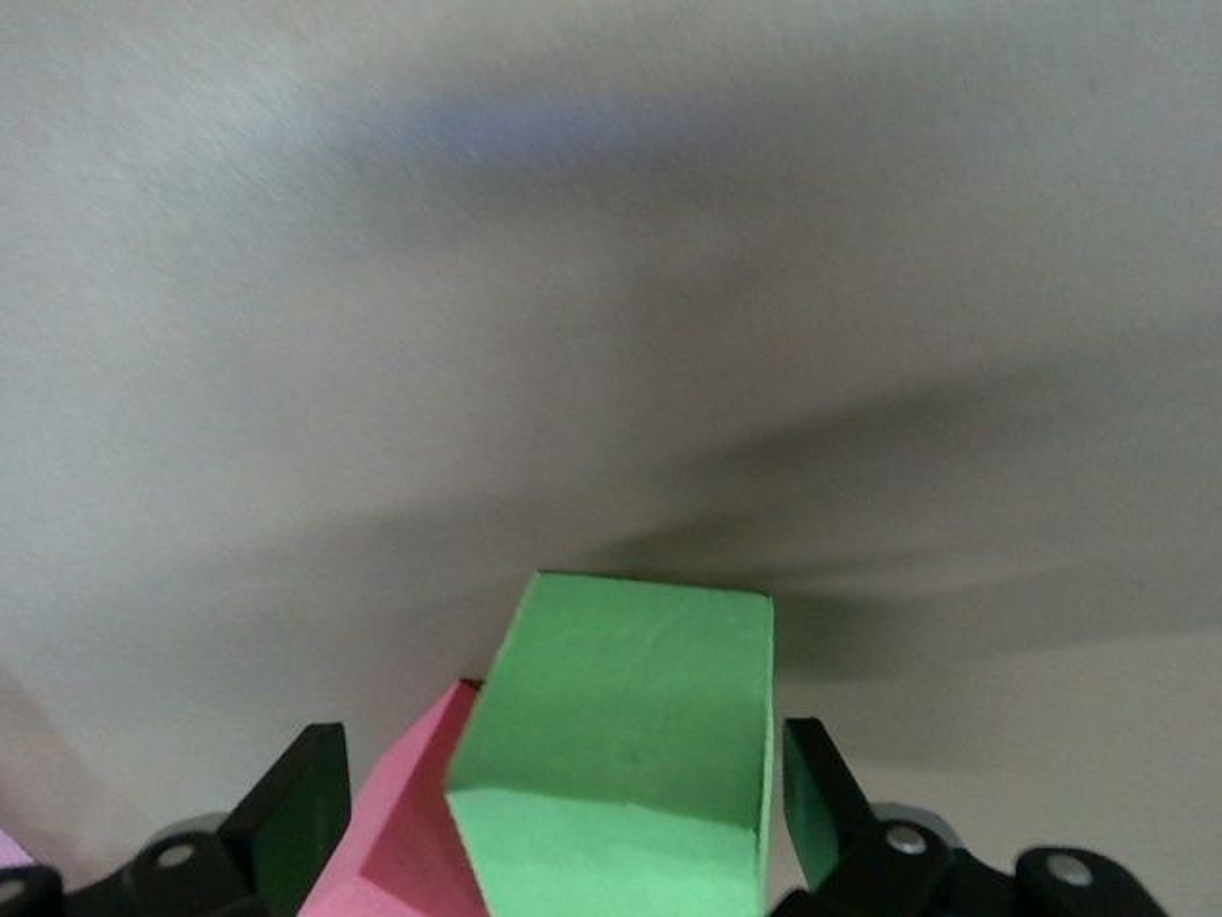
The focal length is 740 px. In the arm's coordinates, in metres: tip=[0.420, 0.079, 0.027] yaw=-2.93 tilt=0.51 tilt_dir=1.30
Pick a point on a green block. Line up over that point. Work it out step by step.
Green block: pixel (608, 788)
Where the gripper would land: (567, 730)
Error right in the image ≈ 0.015 m
Error up in the image ≈ 0.014 m, ignoring height (the point only appears below the landing spot because of the viewpoint)
Image right, in the arm's axes = (cos(yaw), sin(yaw)) = (cos(-2.93), sin(-2.93)) = (-0.978, -0.210)
Image up, in the arm's axes = (-sin(yaw), cos(yaw)) = (0.210, -0.978)
Move = error right * image right + error up * image up = 0.015 * (-0.978, -0.210) + 0.014 * (0.210, -0.978) = (-0.012, -0.017) m
New position = tip + move = (0.420, 0.079) + (-0.012, -0.017) = (0.408, 0.062) m
Distance to move = sqrt((-0.012)^2 + (-0.017)^2) = 0.021 m
Lined up before the move (within 0.02 m)? 0.021 >= 0.02, so no
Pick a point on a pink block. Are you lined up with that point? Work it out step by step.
Pink block: pixel (401, 864)
Where the gripper would land: (567, 730)
Error right in the image ≈ -0.040 m
Error up in the image ≈ -0.043 m
Image right, in the arm's axes = (cos(yaw), sin(yaw)) = (cos(-2.93), sin(-2.93)) = (-0.978, -0.210)
Image up, in the arm's axes = (-sin(yaw), cos(yaw)) = (0.210, -0.978)
Move = error right * image right + error up * image up = -0.040 * (-0.978, -0.210) + (-0.043) * (0.210, -0.978) = (0.030, 0.050) m
New position = tip + move = (0.420, 0.079) + (0.030, 0.050) = (0.450, 0.129) m
Distance to move = sqrt(0.030^2 + 0.050^2) = 0.058 m
Lined up (within 0.02 m)? 0.058 >= 0.02, so no
